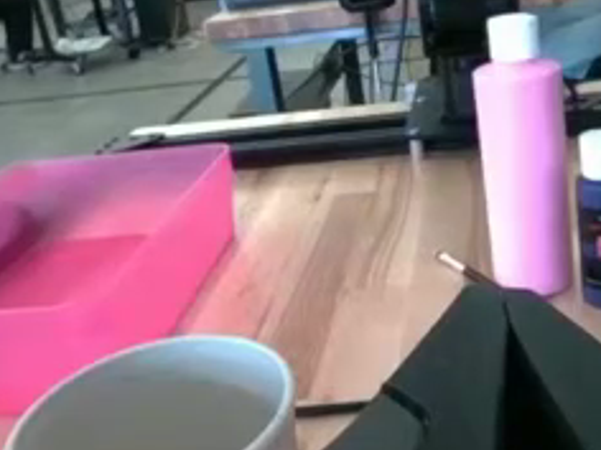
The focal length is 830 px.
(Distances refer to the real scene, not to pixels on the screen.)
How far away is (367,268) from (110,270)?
0.657 ft

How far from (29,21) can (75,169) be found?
192.47 inches

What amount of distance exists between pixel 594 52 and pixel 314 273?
186.5cm

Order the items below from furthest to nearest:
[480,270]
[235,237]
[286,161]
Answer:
[286,161], [235,237], [480,270]

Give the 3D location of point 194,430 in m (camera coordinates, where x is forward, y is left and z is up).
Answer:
(0.296, 0.035, -0.071)

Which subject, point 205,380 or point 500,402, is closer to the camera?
point 500,402

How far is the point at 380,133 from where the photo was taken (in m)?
0.790

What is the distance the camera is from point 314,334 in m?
0.494

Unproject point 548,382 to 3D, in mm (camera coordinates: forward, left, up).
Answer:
(76, -23, -15)

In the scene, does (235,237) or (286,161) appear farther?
(286,161)

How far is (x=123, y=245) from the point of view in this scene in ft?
2.233

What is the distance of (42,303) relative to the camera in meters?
0.609

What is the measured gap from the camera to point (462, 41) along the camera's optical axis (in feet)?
2.375

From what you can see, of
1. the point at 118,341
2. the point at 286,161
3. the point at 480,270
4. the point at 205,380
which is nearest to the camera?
the point at 205,380

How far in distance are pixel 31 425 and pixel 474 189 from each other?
1.493 ft

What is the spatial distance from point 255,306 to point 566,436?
0.480m

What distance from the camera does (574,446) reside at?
66 millimetres

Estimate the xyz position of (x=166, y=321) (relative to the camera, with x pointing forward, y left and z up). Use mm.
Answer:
(528, 80, -59)

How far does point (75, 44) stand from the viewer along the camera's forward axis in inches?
210.94

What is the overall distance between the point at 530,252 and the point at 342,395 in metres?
0.144

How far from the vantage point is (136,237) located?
27.32 inches

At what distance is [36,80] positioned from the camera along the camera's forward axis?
219.20 inches
